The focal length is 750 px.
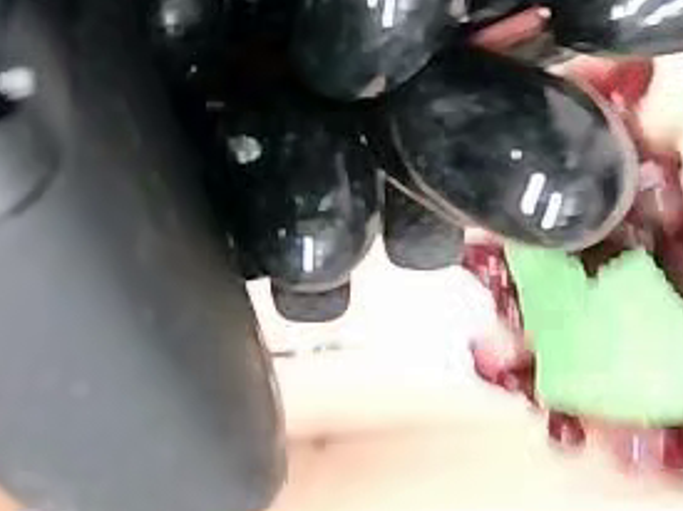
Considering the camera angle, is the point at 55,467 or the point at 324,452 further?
the point at 324,452

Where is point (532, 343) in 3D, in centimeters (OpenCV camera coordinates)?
(6.3, 2.9, 27.7)

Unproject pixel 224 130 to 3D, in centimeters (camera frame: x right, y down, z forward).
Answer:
(-1.5, -1.6, 9.5)

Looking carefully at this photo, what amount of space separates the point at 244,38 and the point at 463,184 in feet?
0.113

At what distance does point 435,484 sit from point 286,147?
27.3cm

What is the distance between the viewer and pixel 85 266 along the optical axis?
6.0 cm

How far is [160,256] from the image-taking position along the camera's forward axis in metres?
0.069

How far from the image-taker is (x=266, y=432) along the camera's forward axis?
0.098 meters

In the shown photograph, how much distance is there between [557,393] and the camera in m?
0.275

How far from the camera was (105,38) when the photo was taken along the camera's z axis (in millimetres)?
61

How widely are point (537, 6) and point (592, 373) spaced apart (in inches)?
7.30

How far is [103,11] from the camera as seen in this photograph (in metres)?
0.061

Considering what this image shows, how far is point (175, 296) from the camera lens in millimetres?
72

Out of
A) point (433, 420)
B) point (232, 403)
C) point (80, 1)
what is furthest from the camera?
point (433, 420)

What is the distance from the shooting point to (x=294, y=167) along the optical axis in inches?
3.71

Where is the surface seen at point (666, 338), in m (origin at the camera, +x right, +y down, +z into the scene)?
(0.092, 0.023, 0.244)

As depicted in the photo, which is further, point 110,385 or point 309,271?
point 309,271

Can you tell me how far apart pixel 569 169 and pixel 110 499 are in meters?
0.064

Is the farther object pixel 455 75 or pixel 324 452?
pixel 324 452

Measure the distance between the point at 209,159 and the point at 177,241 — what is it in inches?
0.99

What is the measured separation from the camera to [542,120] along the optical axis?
0.090 m

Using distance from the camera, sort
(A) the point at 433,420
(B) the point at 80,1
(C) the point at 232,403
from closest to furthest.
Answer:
(B) the point at 80,1 → (C) the point at 232,403 → (A) the point at 433,420

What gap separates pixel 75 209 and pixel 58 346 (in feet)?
0.046
